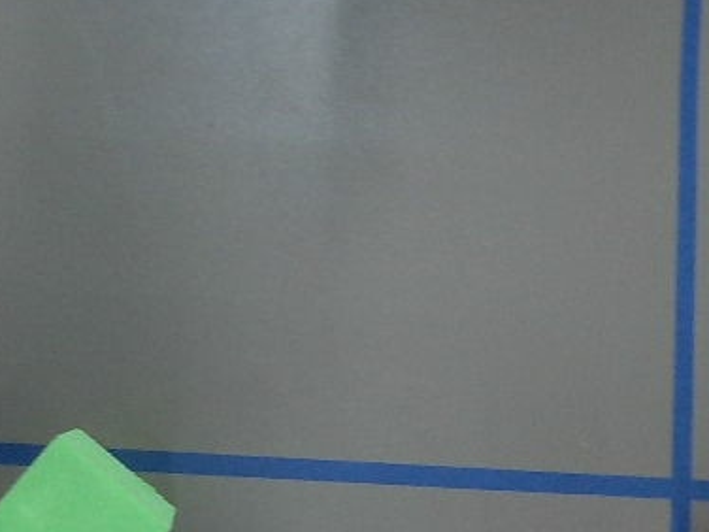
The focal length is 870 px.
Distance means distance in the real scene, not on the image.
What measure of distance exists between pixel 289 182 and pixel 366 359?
0.09 metres

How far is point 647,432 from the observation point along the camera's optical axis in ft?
1.42

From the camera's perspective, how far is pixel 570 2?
17.81 inches

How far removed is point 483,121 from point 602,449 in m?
0.17

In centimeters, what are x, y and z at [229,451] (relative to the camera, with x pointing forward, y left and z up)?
(40.3, 5.8, -8.7)

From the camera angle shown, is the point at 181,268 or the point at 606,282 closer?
the point at 181,268

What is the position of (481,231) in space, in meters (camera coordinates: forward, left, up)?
(0.433, -0.062, 0.017)

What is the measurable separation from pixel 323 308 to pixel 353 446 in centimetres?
6.6

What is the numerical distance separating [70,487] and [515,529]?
0.21 metres

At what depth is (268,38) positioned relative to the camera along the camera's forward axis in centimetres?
42.8

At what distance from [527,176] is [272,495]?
19.8 cm

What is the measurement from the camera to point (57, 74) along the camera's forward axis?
1.347 ft

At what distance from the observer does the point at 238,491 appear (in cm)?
40.1

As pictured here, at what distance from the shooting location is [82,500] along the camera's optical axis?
12.86 inches

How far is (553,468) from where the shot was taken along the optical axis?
425 mm

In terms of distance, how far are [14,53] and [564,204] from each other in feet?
0.92

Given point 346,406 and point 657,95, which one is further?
point 657,95

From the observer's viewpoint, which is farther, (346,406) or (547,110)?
(547,110)

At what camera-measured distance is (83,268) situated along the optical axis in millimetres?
402

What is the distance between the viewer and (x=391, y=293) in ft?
1.39

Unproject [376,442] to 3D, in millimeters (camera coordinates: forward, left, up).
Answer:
(414, -10, -83)
